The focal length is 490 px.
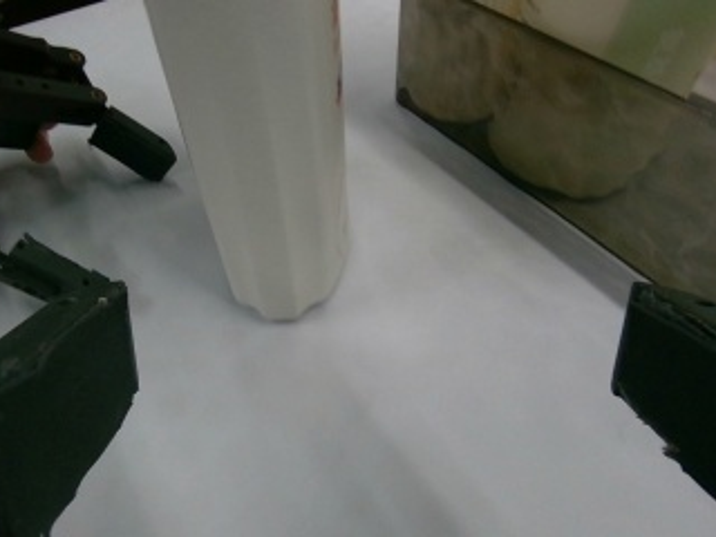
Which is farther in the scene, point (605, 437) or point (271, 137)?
point (605, 437)

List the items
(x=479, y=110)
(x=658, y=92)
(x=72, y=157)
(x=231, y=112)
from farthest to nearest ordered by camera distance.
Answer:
(x=72, y=157)
(x=479, y=110)
(x=658, y=92)
(x=231, y=112)

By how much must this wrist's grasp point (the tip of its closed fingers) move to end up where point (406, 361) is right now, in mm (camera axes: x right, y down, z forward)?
(16, 30, 81)

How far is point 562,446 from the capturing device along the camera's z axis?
0.174 meters

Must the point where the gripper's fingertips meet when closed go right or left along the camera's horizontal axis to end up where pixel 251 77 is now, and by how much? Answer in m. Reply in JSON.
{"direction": "left", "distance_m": 0.030}

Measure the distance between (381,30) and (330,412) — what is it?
0.293 metres

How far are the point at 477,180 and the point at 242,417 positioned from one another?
0.543 feet

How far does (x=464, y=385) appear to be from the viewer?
0.614 feet

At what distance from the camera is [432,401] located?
18.3cm

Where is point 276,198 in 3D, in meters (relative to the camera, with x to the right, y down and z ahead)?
(-0.026, -0.023, 0.156)

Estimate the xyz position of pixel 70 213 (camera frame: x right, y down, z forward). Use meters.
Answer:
(-0.150, -0.029, 0.244)

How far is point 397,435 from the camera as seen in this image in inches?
6.90

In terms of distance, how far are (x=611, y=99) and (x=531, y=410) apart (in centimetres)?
12.0

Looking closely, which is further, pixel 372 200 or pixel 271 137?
pixel 372 200

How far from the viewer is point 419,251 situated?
228mm

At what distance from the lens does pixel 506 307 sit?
209mm

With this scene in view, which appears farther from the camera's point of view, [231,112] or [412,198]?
[412,198]

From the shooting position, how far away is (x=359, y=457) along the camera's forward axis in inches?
6.71

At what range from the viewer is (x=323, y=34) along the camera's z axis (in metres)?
0.130

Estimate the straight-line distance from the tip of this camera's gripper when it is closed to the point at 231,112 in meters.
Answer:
0.065

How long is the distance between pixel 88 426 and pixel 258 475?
4.32 inches

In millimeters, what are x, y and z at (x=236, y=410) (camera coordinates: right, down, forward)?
(-46, 53, 181)

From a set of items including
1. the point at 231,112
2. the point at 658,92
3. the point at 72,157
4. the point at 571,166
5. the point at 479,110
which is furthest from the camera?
the point at 72,157

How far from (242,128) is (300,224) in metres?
0.041

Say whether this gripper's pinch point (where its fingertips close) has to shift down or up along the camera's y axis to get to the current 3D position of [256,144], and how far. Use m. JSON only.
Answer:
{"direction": "up", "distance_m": 0.043}

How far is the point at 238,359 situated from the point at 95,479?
65 millimetres

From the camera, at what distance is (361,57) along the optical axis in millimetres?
336
